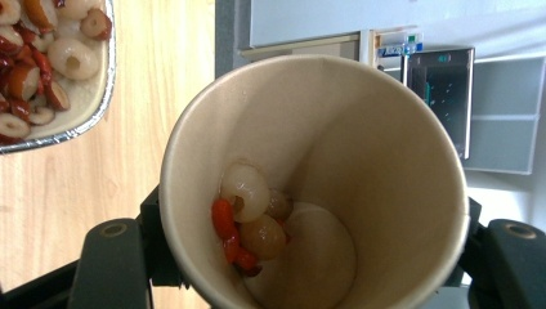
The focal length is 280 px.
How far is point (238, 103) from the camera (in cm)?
9.4
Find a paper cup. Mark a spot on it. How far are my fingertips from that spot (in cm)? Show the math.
Where the fingertips would meet: at (294, 175), depth ≈ 11.2 cm
Paper cup: at (341, 138), depth ≈ 11.3 cm
Ahead = object depth - fingertip depth = 11.3 - 11.2 = 0.1 cm
Right of the fingertips ≈ 1.9 cm
Down from the fingertips ≈ -1.5 cm
Total distance = √(ahead² + right² + down²) = √(0.1² + 1.9² + (-1.5)²) = 2.4 cm
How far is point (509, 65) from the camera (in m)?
1.593
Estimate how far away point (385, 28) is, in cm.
128.2
